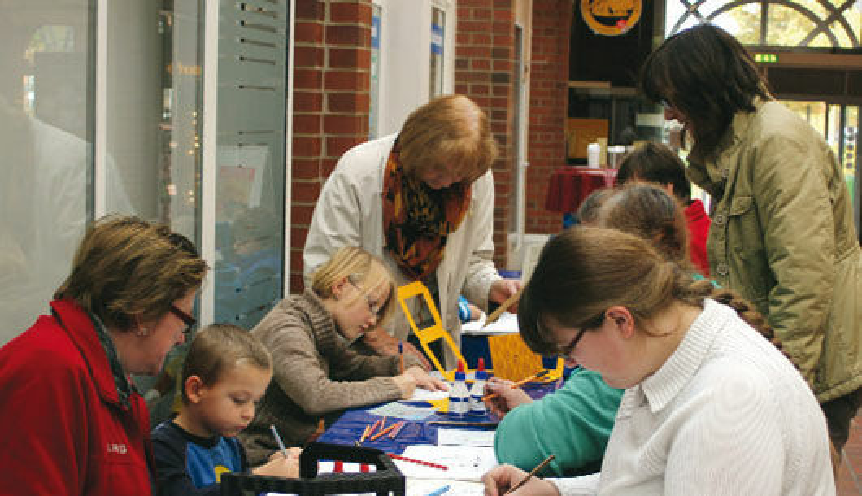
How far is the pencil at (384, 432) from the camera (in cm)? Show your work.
Edge pixels: (371, 440), (400, 423)
True size across the line of sight ≈ 9.3 cm
Size in pixels = sqrt((400 - 371)^2 + (440 - 423)^2) = 34 px
Focal length ≈ 1170 px
Distance = focal length * true size / size in pixels = 1170 * 9.3 / 34 = 320.0 cm
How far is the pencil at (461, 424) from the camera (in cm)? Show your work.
Edge pixels: (426, 422), (497, 425)
True size across the line of sight ≈ 20.5 cm
Size in pixels = sqrt((497 - 426)^2 + (425 - 422)^2) = 71 px
Distance = focal length * true size / size in pixels = 1170 * 20.5 / 71 = 337.8 cm
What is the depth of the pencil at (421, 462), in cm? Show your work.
Edge pixels: (387, 455), (448, 468)
True size across the line of sight ≈ 15.4 cm
Size in pixels = sqrt((448 - 387)^2 + (468 - 455)^2) = 62 px
Distance = focal length * true size / size in pixels = 1170 * 15.4 / 62 = 290.6 cm
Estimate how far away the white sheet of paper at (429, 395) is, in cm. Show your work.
Edge pixels: (411, 394), (448, 395)
True size across the line of sight ≈ 12.1 cm
Size in pixels = sqrt((448 - 411)^2 + (395 - 394)^2) = 37 px
Distance = focal length * true size / size in pixels = 1170 * 12.1 / 37 = 382.6 cm
